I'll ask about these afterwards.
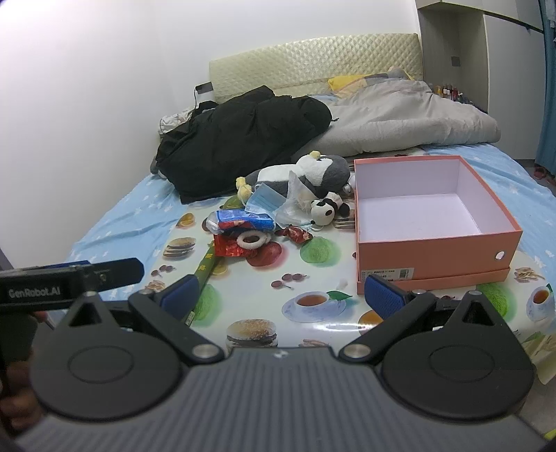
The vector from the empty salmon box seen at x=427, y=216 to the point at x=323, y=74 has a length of 68.2 in.
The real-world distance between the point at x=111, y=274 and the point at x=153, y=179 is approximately 47.5 in.
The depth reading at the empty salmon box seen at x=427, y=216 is 22.5 in.
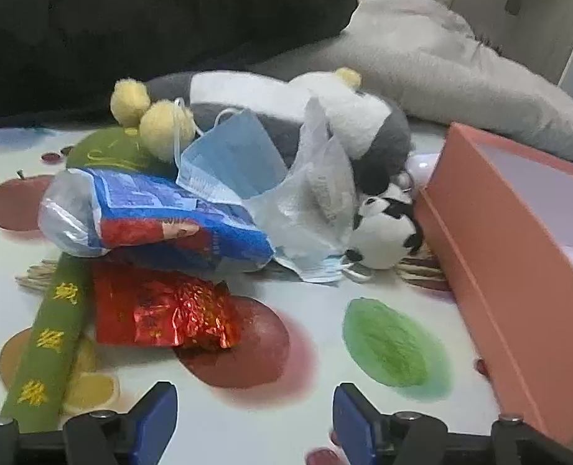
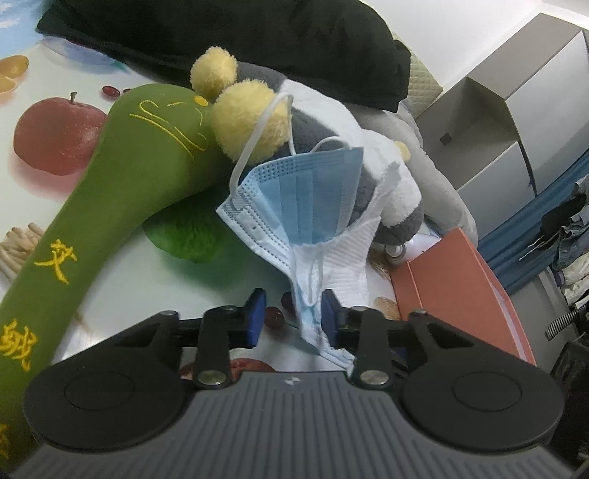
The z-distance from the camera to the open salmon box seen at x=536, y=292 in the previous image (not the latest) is 12.3 in.
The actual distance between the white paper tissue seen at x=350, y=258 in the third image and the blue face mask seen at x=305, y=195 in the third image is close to 3.5 in.
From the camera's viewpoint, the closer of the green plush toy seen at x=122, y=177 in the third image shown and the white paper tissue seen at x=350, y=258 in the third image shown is the green plush toy.
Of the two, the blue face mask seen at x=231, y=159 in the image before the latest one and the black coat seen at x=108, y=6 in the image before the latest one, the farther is the black coat.
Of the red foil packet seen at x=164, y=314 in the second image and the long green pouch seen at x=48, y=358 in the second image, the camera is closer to the long green pouch.
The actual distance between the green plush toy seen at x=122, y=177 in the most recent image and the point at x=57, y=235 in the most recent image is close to 1.8 in.
